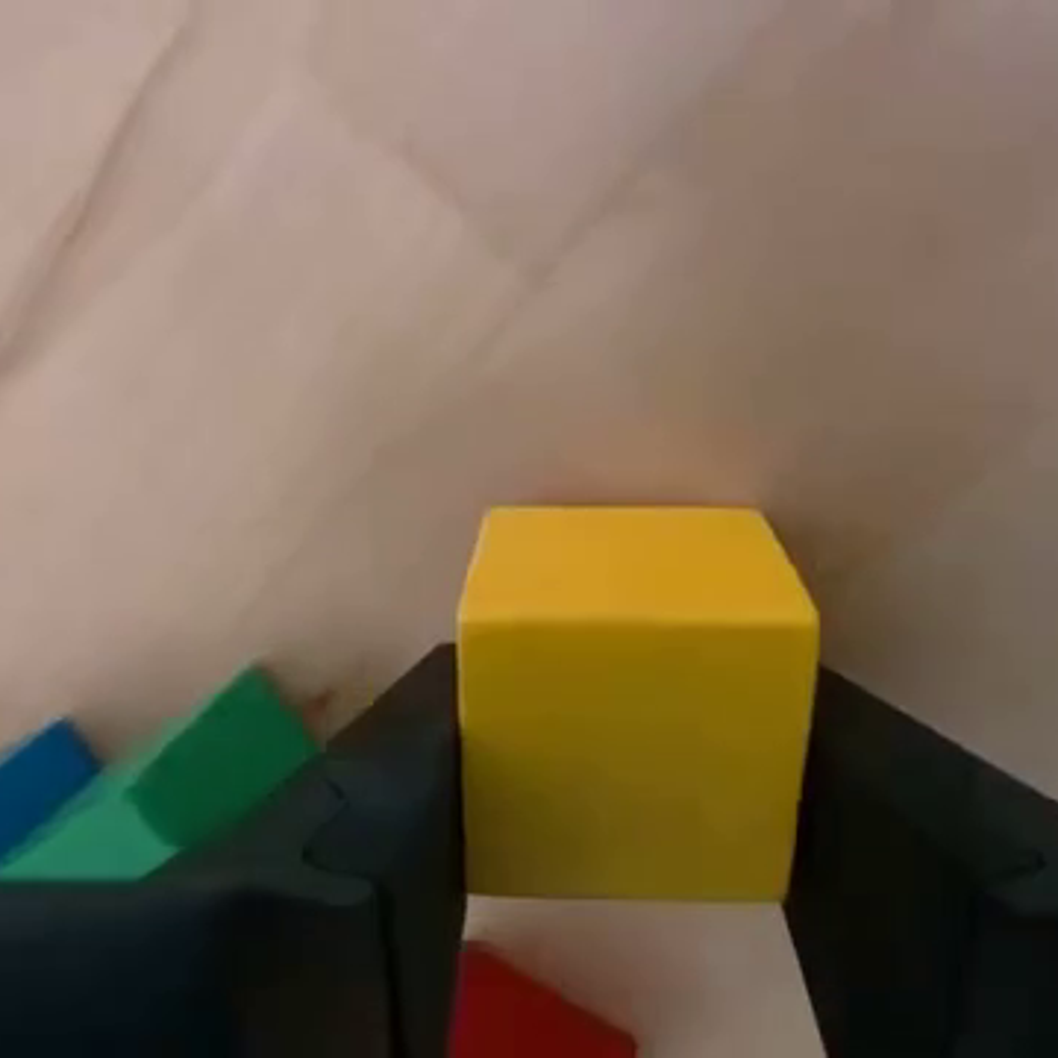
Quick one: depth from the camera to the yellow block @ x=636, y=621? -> around 7.9 cm
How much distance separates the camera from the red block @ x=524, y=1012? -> around 12.2 cm
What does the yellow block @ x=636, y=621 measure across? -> around 3.0 cm
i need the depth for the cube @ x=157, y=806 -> around 9.9 cm
